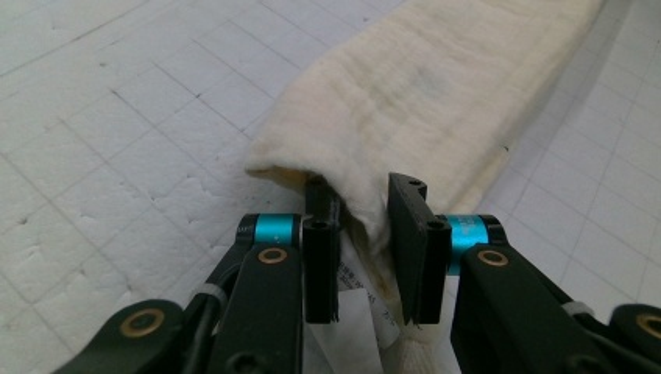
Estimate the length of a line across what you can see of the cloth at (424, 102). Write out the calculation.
True size ≈ 7.5 cm
Edges: (345, 43), (505, 162)
Apparent size = √((505 − 345)² + (162 − 43)²) = 199 px
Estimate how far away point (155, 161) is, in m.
0.116
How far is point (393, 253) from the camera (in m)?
0.091
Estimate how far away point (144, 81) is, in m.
0.131
